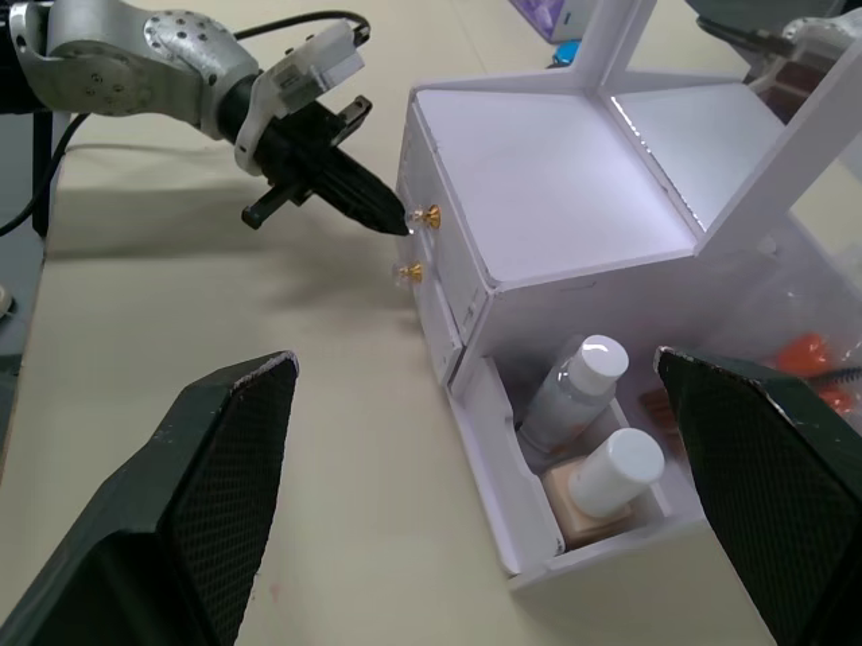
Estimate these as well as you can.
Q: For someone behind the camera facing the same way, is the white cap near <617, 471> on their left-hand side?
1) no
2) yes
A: 1)
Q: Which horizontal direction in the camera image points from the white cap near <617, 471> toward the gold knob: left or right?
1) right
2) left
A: 2)
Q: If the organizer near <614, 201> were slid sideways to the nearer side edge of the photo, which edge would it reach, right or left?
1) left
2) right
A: 2)
